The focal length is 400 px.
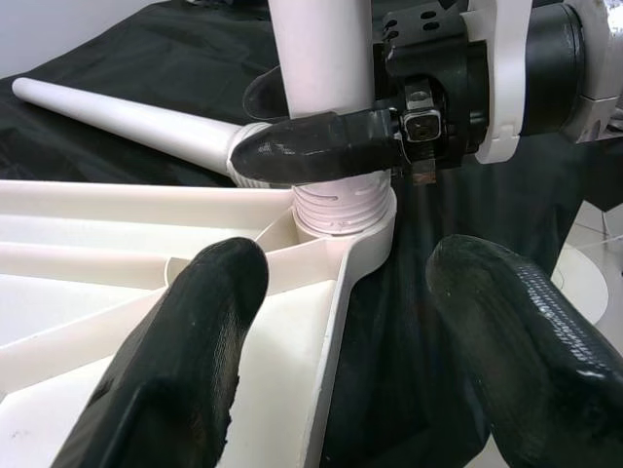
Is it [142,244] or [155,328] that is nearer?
[155,328]

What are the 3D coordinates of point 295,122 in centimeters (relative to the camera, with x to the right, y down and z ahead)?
(-0.8, -4.4, 15.8)

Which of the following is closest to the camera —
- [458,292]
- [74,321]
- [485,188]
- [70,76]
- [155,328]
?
[155,328]

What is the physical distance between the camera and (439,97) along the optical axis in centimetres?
14.1

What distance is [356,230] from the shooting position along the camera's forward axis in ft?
0.651

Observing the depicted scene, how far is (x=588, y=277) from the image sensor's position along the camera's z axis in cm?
86.7

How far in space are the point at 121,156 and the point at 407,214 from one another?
0.781 feet

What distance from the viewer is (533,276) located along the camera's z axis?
2.79 inches

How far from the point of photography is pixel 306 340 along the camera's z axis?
0.616 feet

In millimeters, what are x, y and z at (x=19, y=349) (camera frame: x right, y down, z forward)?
(-147, 58, 194)

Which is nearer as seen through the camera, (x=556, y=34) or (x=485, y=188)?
(x=556, y=34)

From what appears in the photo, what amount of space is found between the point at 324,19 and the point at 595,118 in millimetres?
103

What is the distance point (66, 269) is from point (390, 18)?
220 mm

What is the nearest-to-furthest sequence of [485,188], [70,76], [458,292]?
[458,292] < [485,188] < [70,76]

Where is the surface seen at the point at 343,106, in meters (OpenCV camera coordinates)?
(0.011, -0.050, 0.158)

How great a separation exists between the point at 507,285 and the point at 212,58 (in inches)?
17.61

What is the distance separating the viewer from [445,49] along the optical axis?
129mm

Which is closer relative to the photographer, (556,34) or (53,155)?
(556,34)

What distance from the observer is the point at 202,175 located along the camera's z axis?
294 mm

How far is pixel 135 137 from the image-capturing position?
30.1 centimetres

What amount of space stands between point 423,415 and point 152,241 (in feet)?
0.598

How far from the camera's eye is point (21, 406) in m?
0.191

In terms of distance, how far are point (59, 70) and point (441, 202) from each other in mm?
455
